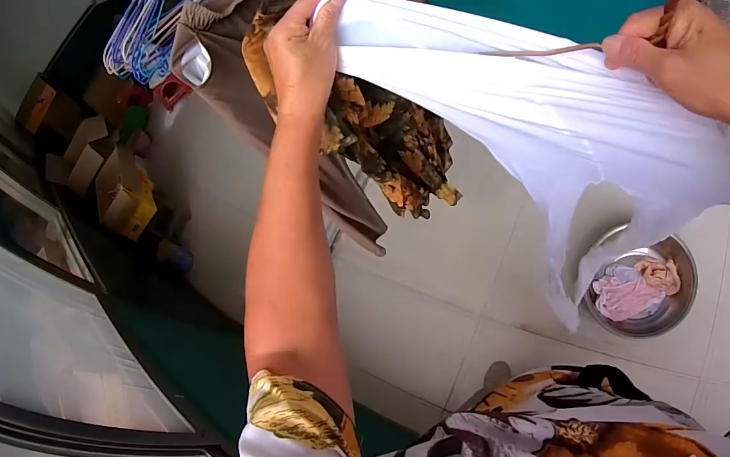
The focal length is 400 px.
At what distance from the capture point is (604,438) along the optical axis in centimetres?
19.2

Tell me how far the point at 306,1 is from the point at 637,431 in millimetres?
398

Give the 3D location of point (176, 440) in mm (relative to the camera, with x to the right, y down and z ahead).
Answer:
(-403, 406, 636)

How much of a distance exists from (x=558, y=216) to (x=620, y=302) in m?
0.949

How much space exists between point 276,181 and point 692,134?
33.4 cm

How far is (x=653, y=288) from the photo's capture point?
1095 millimetres

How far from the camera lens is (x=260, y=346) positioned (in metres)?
0.303

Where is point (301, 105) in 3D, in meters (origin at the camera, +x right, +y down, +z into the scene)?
(-0.054, -0.094, 0.301)

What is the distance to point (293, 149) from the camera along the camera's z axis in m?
0.306

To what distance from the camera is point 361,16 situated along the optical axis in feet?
1.002

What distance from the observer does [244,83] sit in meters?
0.592

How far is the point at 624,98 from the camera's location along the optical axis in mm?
234

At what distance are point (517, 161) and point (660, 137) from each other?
15.1 cm

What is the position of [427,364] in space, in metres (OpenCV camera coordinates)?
(0.217, 0.532, 1.479)

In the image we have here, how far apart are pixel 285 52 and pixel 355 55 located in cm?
6.4

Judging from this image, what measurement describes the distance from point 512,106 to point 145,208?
85.67 inches

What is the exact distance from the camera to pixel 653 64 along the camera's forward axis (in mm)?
163

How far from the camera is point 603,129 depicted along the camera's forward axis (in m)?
0.264
